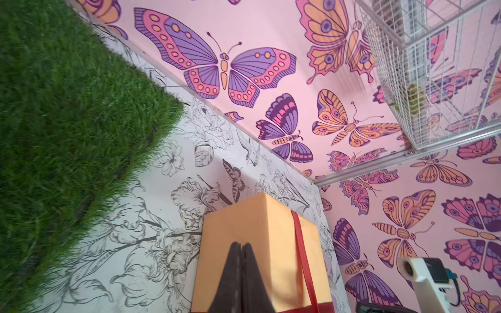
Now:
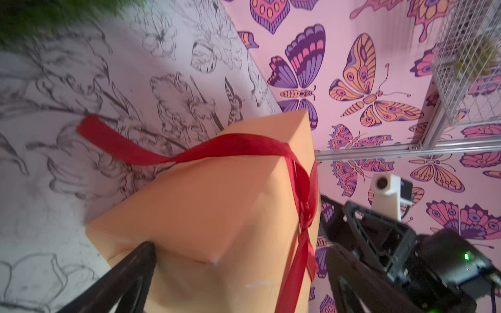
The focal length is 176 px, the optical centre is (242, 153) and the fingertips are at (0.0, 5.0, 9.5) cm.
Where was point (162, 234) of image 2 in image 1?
out of view
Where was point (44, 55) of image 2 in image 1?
[111, 216]
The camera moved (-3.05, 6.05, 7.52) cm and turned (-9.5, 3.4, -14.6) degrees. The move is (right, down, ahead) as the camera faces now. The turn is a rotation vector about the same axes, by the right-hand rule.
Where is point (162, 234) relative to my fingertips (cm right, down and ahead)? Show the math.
In image 1: out of view, so can't triangulate
Depth ≈ 9.6 cm
Right of the camera ≈ -4.4 cm
Down from the camera ≈ 4.1 cm
From the fingertips = (right, down, depth) - fingertips = (-4.4, 4.1, 9.6) - (0.0, 5.0, 9.5) = (-4.4, -0.9, 0.1) cm
If I closed now, would that point be between the fingertips? maybe
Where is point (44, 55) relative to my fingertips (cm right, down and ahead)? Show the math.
In image 1: (111, 216)
Lens distortion: small, but non-square pixels can throw off triangulation
Depth ≈ 12.9 cm
Right of the camera ≈ -14.6 cm
Down from the camera ≈ -6.8 cm
From the fingertips = (right, down, depth) - fingertips = (-14.6, -6.8, 12.9) - (0.0, 5.0, 9.5) = (-14.6, -11.8, 3.4) cm
If I closed now, would that point be between the fingertips? no
